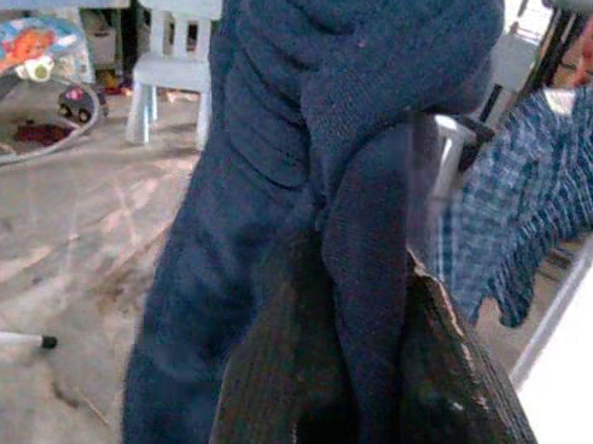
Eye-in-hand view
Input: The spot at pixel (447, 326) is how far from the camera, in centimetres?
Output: 6.4 centimetres
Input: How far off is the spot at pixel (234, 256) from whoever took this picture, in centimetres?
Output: 11.3 centimetres
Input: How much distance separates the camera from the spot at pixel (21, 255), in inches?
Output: 48.5 inches
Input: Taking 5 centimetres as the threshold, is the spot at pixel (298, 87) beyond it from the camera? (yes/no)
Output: yes
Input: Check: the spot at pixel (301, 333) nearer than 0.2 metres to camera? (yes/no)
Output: yes
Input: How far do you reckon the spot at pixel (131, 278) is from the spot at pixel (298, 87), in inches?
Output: 49.0 inches
